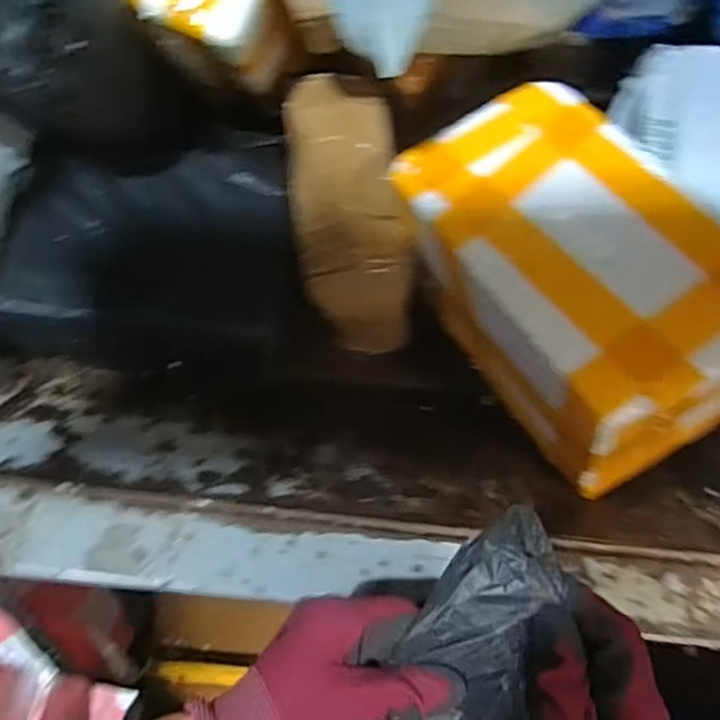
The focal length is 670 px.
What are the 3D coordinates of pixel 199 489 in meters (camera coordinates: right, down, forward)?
(-0.132, 0.104, 0.539)

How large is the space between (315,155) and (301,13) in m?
0.12

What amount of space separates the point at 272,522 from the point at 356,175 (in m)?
0.32

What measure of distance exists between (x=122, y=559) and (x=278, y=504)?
0.409ft

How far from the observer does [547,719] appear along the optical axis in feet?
1.13

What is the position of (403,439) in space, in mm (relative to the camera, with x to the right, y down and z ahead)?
(38, 72, 621)

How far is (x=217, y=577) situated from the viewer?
50.1cm

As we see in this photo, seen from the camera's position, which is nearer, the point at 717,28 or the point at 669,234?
the point at 669,234

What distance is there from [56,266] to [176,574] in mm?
310

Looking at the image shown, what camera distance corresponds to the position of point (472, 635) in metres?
0.36

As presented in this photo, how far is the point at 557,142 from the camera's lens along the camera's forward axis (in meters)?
0.55

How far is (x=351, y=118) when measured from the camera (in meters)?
0.67

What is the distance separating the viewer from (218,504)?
0.53 meters

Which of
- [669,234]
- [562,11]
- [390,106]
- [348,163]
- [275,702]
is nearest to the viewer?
[275,702]

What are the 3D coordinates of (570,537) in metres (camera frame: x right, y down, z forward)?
(0.166, 0.140, 0.548)

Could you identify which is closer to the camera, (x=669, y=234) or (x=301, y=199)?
(x=669, y=234)

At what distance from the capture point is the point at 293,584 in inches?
19.98

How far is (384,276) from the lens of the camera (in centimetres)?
61.0

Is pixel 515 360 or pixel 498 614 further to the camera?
pixel 515 360

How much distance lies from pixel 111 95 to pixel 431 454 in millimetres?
445

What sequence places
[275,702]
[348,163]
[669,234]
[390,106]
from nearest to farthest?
[275,702] < [669,234] < [348,163] < [390,106]

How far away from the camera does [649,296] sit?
480 mm

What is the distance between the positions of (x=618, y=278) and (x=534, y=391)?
4.17 inches
